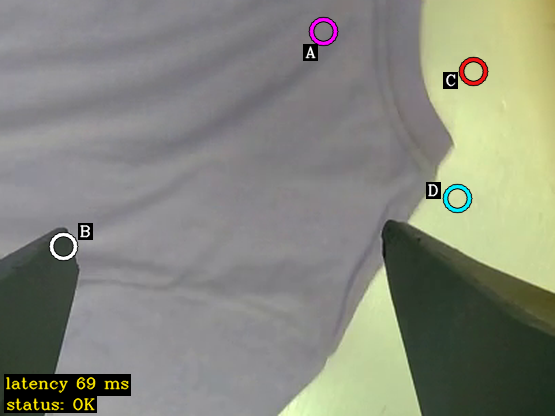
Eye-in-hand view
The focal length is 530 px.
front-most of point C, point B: Point B.
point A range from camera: 294 millimetres.
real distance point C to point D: 73 millimetres.
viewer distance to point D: 319 millimetres.
